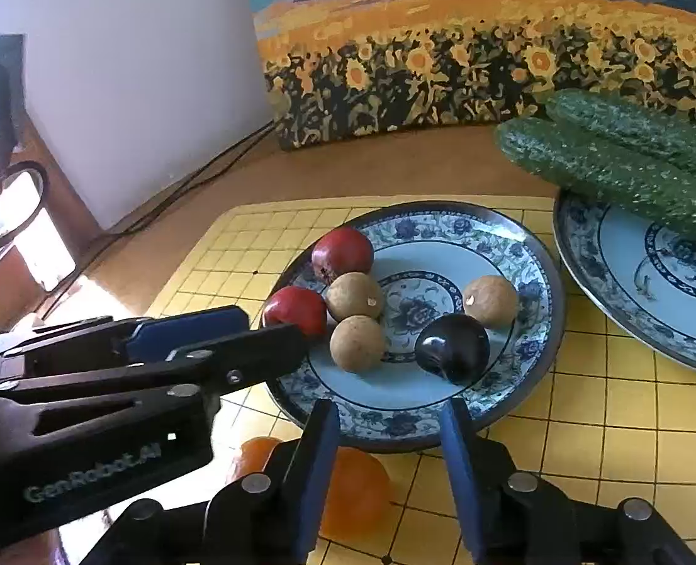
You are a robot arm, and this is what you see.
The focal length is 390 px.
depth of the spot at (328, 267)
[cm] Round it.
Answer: Approx. 20 cm
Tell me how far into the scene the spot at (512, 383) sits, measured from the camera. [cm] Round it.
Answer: Approx. 14 cm
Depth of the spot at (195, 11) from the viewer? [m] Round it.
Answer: Approx. 0.36 m
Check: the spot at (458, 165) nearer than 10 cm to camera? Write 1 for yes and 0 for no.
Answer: 0
